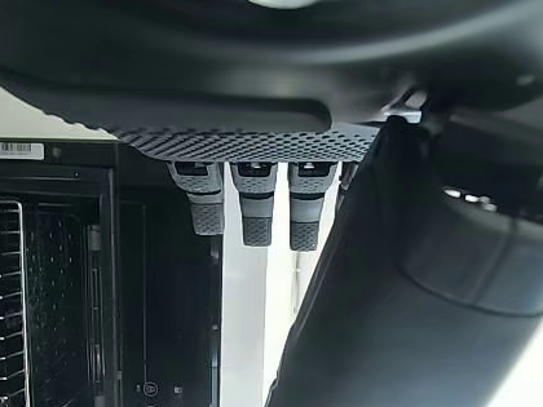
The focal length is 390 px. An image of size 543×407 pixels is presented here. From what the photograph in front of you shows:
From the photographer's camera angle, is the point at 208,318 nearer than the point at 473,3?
No

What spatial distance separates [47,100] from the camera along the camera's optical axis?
2.74 inches

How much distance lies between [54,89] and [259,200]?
12.3 centimetres

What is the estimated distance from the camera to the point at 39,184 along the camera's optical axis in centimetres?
40.2

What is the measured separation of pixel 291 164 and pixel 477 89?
9.5cm

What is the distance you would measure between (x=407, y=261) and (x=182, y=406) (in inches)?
16.27

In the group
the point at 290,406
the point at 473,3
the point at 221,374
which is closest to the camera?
the point at 473,3

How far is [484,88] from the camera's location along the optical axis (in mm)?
59

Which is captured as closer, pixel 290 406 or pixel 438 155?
pixel 438 155

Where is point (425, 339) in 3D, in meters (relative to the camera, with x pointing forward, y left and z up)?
(0.064, -0.026, -0.023)

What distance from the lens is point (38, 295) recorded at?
0.427 meters

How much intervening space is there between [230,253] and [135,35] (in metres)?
0.318

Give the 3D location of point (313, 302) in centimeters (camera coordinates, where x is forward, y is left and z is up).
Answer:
(7.5, -0.8, -1.9)

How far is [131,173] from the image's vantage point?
0.389m

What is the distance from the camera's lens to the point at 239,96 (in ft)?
0.218

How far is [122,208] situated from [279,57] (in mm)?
367

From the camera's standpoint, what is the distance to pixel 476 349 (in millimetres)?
63

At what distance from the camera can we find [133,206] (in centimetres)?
39.2

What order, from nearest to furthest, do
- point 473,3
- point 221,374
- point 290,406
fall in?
1. point 473,3
2. point 290,406
3. point 221,374

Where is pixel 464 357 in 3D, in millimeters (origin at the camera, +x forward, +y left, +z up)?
(64, -33, -26)

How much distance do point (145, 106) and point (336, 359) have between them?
5.8cm

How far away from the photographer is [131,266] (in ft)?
1.310

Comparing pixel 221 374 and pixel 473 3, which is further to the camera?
pixel 221 374
